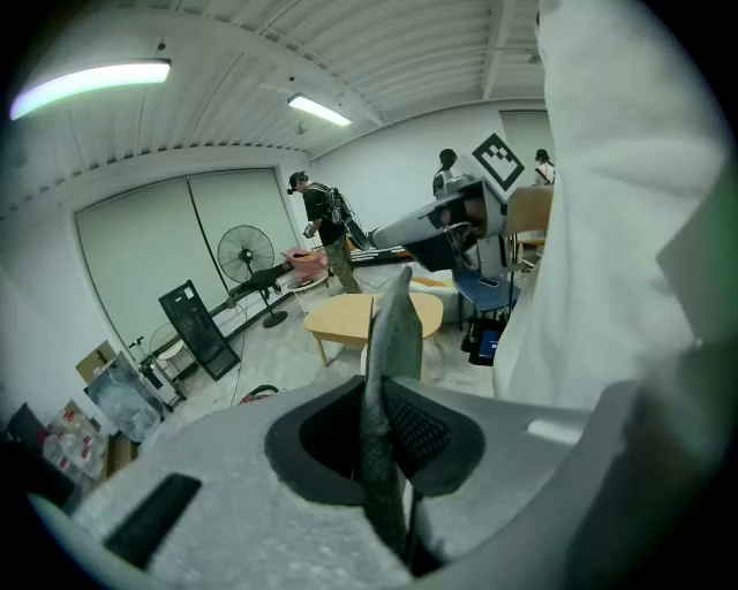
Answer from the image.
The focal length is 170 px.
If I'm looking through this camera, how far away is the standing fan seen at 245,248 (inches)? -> 81.2 in.
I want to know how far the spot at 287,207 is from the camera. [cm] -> 336.9 cm.
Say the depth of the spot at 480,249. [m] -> 0.176 m.
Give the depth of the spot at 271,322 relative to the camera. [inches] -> 94.8 in.
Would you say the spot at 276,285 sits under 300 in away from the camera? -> Yes.
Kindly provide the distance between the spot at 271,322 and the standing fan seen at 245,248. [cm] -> 113.8 cm.
